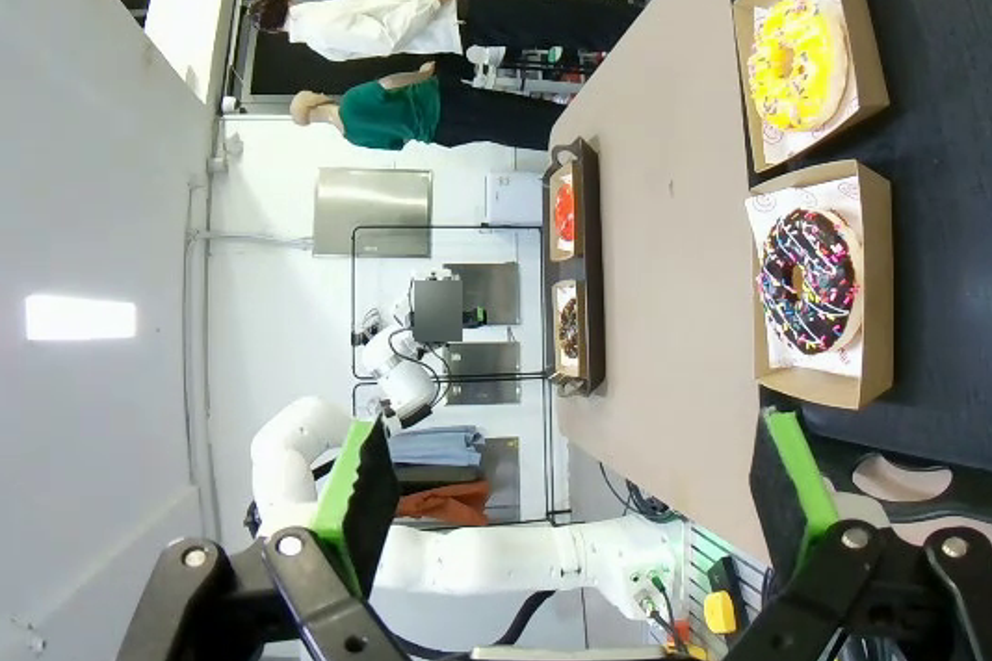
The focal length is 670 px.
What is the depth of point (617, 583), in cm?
100.3
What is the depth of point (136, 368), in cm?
297.8
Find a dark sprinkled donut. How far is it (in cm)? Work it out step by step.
Location: (809, 311)
Edge pixels: (795, 210), (819, 351)
Span in the image = sqrt((819 - 795)^2 + (351 - 210)^2) = 143 px
Actual span ≈ 9.1 cm
Depth = focal length * actual span / span in the image = 670 * 9.1 / 143 = 42.6 cm
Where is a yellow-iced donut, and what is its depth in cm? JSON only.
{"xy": [797, 60], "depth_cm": 41.1}
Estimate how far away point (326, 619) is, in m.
0.07
